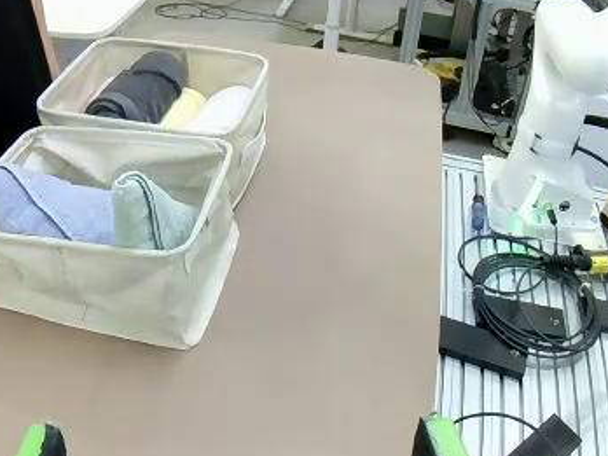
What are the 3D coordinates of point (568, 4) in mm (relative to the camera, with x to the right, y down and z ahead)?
(442, -368, 942)

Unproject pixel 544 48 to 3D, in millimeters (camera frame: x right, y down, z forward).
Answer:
(408, -302, 988)

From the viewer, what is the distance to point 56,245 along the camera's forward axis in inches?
23.12

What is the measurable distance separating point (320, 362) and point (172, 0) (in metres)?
3.81

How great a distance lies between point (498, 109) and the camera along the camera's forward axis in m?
2.93

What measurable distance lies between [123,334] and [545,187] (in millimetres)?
779

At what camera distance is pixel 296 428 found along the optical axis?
2.000ft

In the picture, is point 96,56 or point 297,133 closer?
point 96,56

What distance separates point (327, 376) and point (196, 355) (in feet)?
0.47

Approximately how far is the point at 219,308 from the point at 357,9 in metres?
3.67

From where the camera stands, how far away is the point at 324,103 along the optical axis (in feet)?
3.58

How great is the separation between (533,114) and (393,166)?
290 mm

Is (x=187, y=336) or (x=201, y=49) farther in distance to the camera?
(x=201, y=49)

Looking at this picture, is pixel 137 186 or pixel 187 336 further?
pixel 187 336

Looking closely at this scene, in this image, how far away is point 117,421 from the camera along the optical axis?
1.930ft

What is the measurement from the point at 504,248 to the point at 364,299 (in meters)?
0.43

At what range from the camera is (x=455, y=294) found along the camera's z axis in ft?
3.23

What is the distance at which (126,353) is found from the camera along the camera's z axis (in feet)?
2.14

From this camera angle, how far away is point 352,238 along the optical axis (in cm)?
83.1

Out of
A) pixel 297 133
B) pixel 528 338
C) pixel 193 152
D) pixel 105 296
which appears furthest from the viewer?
pixel 297 133

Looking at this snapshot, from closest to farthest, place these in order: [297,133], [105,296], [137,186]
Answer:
[137,186]
[105,296]
[297,133]

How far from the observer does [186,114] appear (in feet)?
2.88

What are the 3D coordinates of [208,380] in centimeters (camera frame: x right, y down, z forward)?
(-9.8, 15.9, 64.1)
